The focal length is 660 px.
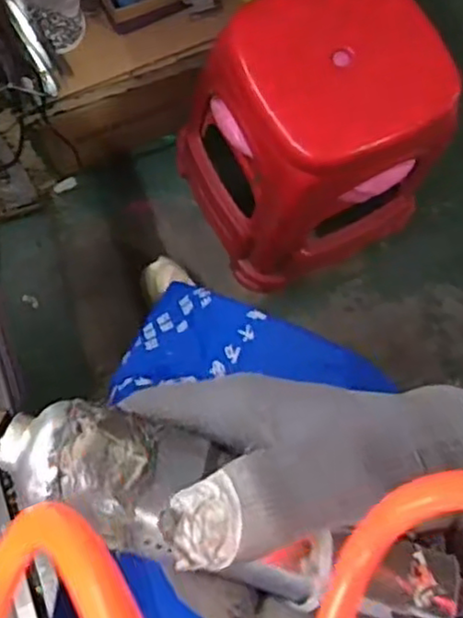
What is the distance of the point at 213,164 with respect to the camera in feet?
3.698

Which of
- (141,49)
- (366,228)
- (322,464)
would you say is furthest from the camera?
(366,228)

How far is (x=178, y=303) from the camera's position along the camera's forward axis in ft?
2.448

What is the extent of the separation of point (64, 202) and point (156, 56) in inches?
16.11

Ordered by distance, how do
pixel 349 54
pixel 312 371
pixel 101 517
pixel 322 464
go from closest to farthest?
1. pixel 322 464
2. pixel 101 517
3. pixel 312 371
4. pixel 349 54

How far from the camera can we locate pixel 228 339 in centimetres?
65.3

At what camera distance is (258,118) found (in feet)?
2.861

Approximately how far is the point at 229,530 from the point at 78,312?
1190 millimetres

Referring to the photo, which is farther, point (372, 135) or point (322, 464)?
point (372, 135)

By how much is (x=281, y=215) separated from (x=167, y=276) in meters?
0.266

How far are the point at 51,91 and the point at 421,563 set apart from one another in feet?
3.099

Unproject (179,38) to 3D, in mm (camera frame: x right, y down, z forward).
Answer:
(-88, -459, 1051)

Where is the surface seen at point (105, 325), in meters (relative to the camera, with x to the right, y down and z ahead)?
(-0.257, 0.029, 1.351)

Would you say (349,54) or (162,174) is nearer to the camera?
(349,54)

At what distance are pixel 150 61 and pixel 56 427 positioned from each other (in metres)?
0.932

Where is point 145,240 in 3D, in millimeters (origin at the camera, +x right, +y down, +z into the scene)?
(-179, -143, 1353)

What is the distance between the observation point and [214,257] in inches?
53.27

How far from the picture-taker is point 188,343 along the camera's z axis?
2.270 feet

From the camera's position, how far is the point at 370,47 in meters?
0.912

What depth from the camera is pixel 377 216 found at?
1.253m

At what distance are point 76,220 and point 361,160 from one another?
2.193ft

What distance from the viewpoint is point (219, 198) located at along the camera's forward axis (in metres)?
1.146

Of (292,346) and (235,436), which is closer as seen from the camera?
(235,436)
